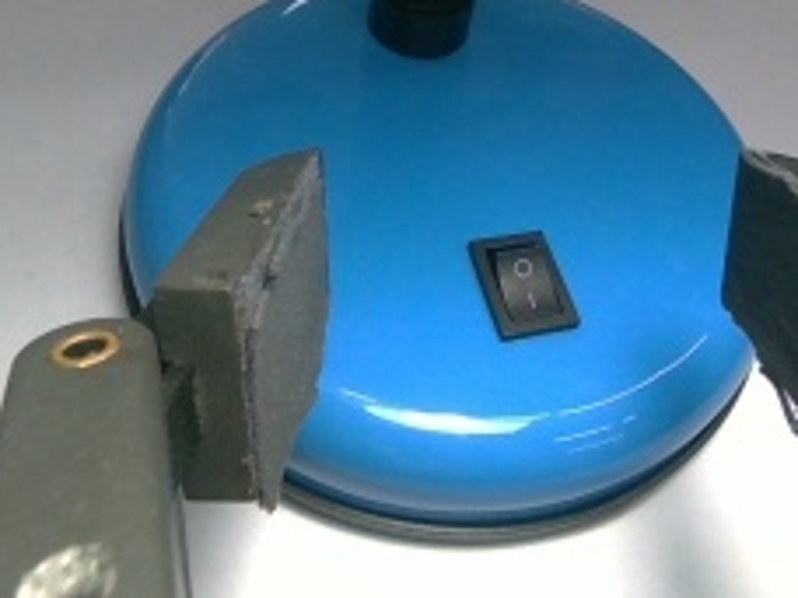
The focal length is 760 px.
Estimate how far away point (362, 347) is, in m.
0.130
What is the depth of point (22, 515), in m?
0.049
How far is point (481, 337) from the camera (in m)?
0.134
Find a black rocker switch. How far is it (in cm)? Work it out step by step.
Pixel: (530, 305)
Edges: (488, 296), (558, 273)
Apparent size = √((558 - 488)² + (296 - 273)²) = 74 px
Physical size ≈ 1.4 cm
Depth = focal length × physical size / apparent size = 760 × 1.4 / 74 = 14.4 cm
